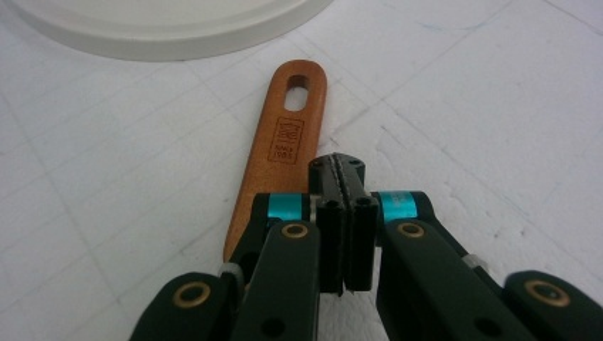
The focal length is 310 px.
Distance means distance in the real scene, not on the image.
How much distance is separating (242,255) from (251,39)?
0.113 metres

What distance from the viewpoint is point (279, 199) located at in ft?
0.271

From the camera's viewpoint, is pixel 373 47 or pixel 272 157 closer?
pixel 272 157

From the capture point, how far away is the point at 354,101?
13.7 centimetres

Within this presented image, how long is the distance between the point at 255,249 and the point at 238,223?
0.039 metres

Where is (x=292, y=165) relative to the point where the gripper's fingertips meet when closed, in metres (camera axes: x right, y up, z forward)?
(-0.012, 0.008, 0.001)

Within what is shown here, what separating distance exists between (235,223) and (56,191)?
70 millimetres

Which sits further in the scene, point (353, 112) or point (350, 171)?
point (353, 112)

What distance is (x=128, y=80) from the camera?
5.49 inches

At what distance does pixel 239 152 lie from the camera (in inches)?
4.86

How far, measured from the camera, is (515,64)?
5.86 inches

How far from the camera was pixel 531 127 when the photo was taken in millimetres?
132

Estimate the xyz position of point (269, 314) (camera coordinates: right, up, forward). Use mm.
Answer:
(-5, -22, 47)

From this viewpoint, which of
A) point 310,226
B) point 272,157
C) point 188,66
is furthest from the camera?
point 188,66

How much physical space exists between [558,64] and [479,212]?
96 millimetres

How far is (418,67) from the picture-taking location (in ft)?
0.481

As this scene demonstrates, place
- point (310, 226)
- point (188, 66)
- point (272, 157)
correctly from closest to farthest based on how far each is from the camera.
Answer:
point (310, 226)
point (272, 157)
point (188, 66)

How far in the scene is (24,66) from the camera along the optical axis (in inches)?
5.58

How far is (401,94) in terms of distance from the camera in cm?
13.9

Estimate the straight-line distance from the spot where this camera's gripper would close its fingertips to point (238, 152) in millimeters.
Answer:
38

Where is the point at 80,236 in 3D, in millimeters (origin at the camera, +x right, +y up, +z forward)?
(-77, -23, 107)

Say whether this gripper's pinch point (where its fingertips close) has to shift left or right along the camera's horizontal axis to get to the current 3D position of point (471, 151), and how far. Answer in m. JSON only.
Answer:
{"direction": "right", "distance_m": 0.061}

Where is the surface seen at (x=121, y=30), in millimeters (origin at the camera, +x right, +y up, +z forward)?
(-80, 62, 136)

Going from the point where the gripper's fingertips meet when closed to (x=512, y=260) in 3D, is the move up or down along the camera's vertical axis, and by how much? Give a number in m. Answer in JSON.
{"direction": "down", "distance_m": 0.025}

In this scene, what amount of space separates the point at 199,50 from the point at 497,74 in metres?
0.140

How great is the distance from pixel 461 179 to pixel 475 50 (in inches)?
2.97

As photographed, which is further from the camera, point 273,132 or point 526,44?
point 526,44
